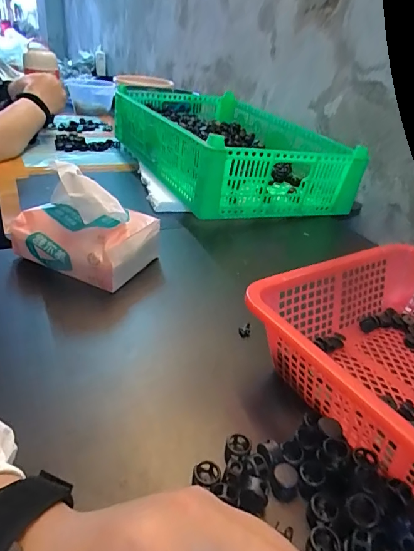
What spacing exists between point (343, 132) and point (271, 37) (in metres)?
0.325

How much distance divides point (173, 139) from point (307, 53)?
39.8 centimetres

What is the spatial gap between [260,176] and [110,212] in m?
0.251

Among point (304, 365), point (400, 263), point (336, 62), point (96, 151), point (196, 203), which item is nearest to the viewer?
point (304, 365)

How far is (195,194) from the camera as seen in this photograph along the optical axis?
0.573m

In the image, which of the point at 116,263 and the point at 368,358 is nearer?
the point at 368,358

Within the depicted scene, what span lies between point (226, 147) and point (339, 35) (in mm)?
419

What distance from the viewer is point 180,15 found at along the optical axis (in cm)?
125.7

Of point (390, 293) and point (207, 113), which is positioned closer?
point (390, 293)

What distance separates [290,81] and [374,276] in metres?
0.642

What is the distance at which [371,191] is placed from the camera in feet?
2.357

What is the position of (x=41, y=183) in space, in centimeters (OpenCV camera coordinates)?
(-27.8, -15.5, 66.4)

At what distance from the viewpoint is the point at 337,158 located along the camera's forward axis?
1.979 ft

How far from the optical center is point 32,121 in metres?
0.723

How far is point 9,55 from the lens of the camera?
63.15 inches

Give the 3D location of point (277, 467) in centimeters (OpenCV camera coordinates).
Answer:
(4.5, 12.2, 25.2)

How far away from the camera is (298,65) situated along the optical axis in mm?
844

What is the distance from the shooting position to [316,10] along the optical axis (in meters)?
0.764

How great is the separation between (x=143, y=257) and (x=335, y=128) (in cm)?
53.3

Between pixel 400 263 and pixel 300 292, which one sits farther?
pixel 400 263

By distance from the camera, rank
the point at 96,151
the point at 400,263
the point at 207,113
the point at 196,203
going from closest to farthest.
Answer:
the point at 400,263, the point at 196,203, the point at 96,151, the point at 207,113

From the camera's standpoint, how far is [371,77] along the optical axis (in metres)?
0.679

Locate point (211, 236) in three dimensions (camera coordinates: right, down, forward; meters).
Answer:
(0.006, -0.058, 0.593)
